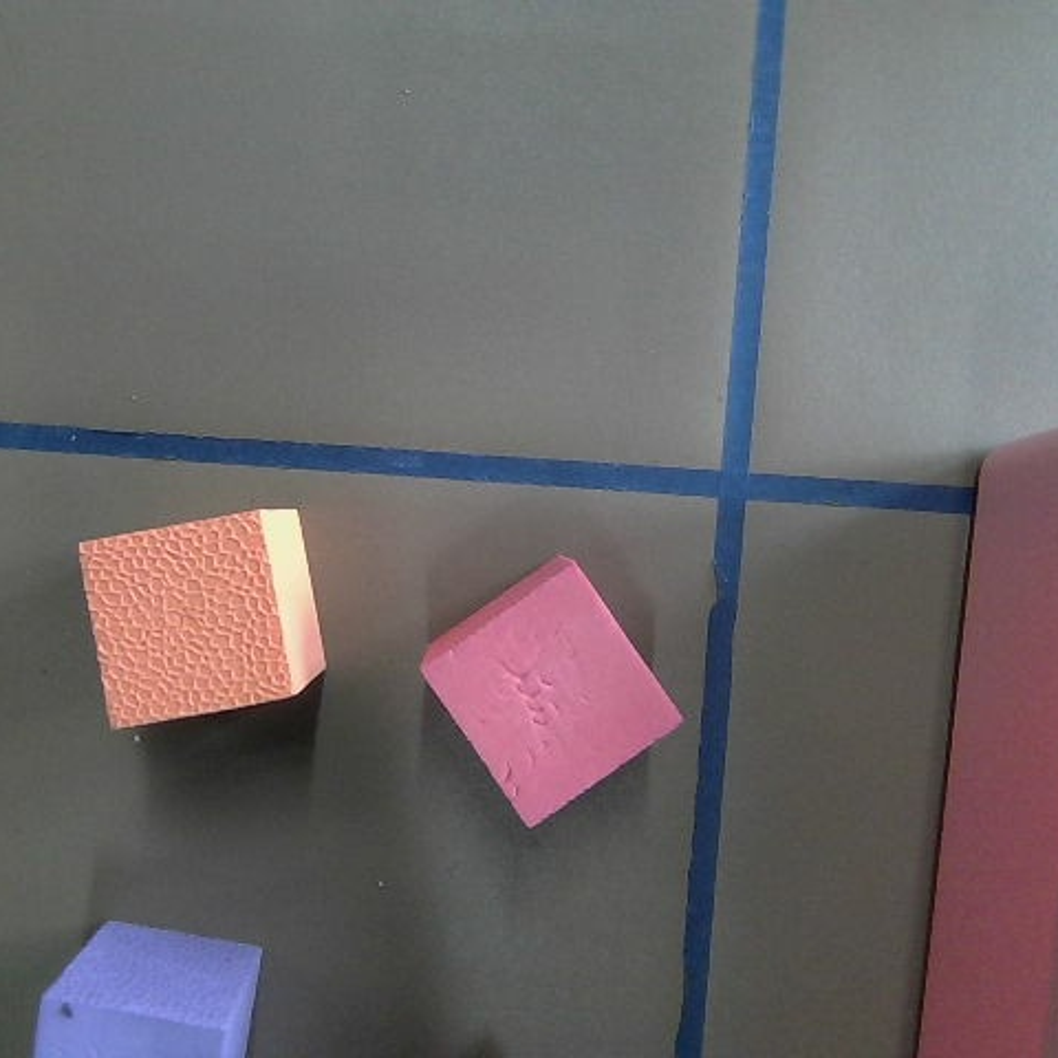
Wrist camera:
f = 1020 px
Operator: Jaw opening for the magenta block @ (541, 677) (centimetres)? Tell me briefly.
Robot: The physical width of the magenta block @ (541, 677) comes out to 5.8 centimetres.
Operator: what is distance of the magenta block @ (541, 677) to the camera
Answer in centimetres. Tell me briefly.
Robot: Seen from the camera, the magenta block @ (541, 677) lies at a depth of 32.0 centimetres.
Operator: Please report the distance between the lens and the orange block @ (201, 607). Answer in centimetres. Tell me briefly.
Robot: The distance between the lens and the orange block @ (201, 607) is 31.9 centimetres.
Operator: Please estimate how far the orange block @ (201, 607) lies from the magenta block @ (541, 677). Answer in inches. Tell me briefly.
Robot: Between the orange block @ (201, 607) and the magenta block @ (541, 677), the distance is 4.3 inches.
